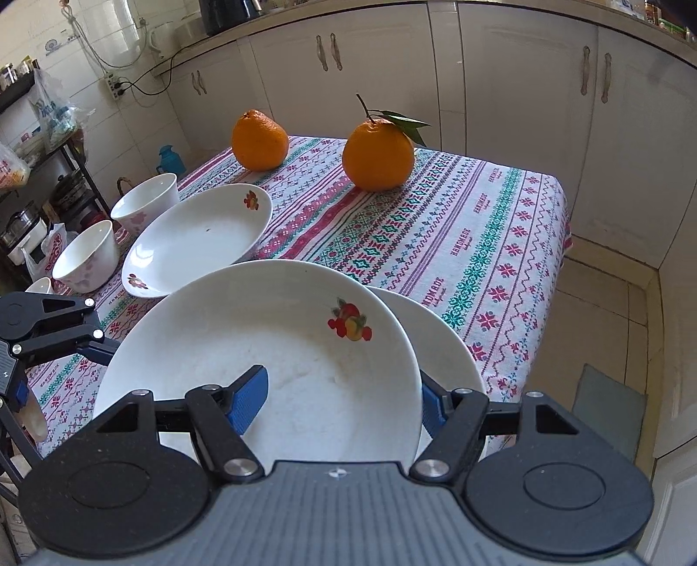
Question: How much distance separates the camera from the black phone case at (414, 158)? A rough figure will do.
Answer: I don't see a black phone case.

